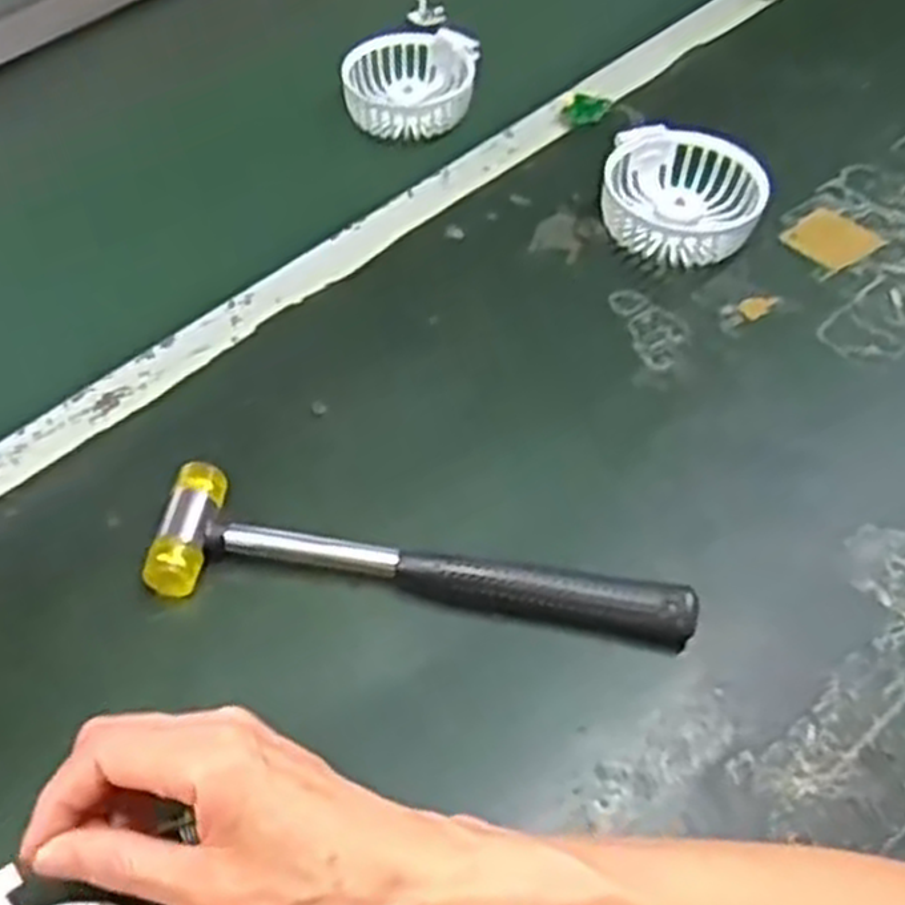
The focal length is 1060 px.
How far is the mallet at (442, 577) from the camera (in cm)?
47.9
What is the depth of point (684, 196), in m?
0.61
